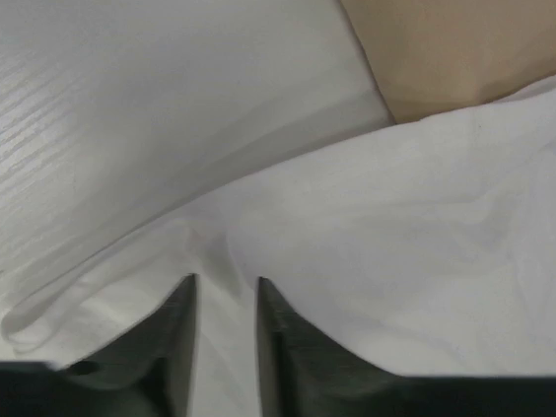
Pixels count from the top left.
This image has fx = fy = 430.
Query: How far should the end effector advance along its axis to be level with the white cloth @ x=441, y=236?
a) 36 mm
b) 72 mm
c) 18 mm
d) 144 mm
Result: b)
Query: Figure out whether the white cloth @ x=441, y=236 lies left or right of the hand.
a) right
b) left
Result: a)
